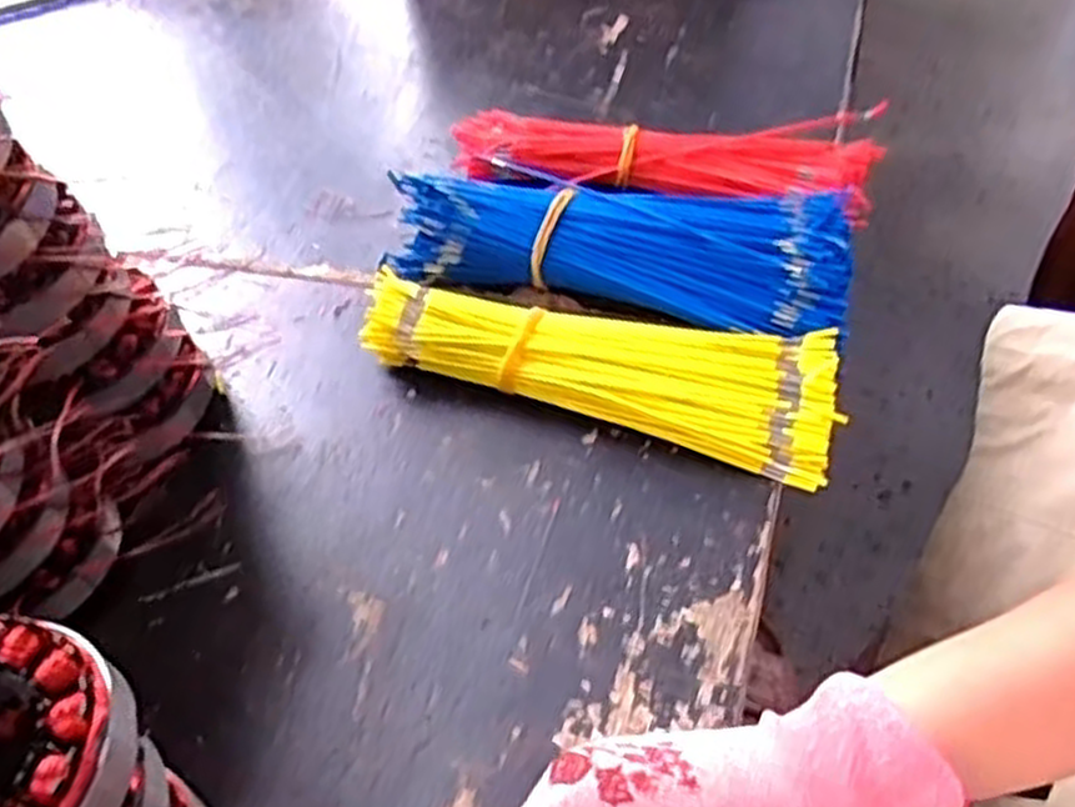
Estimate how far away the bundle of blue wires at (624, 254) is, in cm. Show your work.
Edges: (398, 248), (852, 271)
Actual size ≈ 24.5 cm
Size in pixels = √((852 − 398)² + (271 − 248)²) = 455 px
Focal length ≈ 990 px
Distance from the camera = focal length × actual size ÷ size in pixels = 990 × 24.5 ÷ 455 = 53.3 cm
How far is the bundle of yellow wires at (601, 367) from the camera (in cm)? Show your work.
Edges: (361, 345), (841, 416)
Actual size ≈ 24.2 cm
Size in pixels = √((841 − 361)² + (416 − 345)²) = 485 px
Distance from the camera = focal length × actual size ÷ size in pixels = 990 × 24.2 ÷ 485 = 49.4 cm
